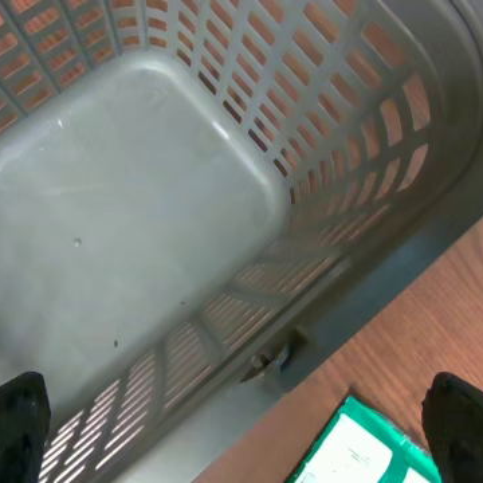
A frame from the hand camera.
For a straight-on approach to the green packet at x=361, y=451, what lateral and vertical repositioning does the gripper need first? 11.9 centimetres right, 28.4 centimetres down
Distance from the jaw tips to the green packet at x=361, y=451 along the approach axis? 20.9 centimetres
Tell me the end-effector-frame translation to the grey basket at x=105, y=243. 12.1 centimetres left, 10.8 centimetres down, 29.3 centimetres forward
